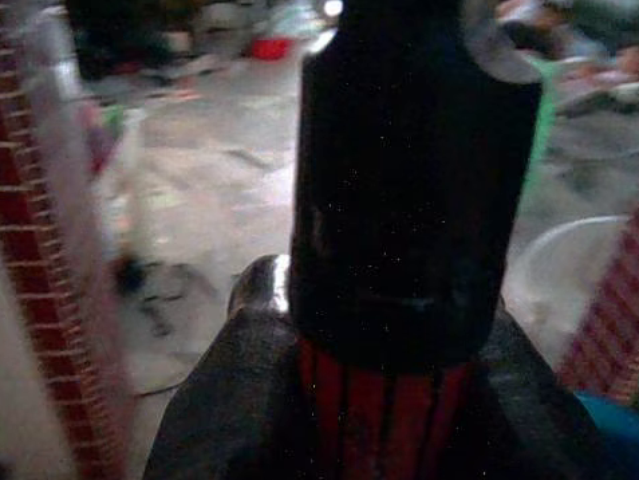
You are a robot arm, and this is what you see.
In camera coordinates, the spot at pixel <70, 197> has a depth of 660 millimetres.
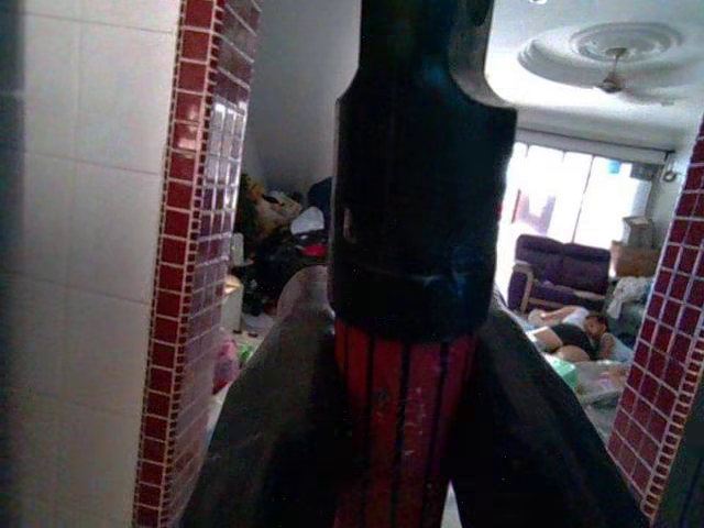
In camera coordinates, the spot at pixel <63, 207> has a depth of 791 millimetres.
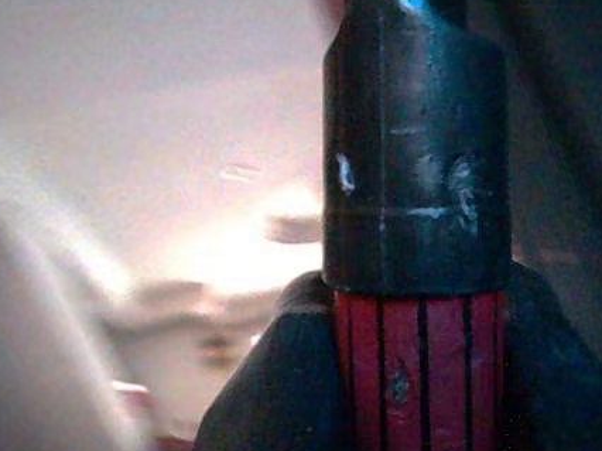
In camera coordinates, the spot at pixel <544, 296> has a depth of 70 millimetres.
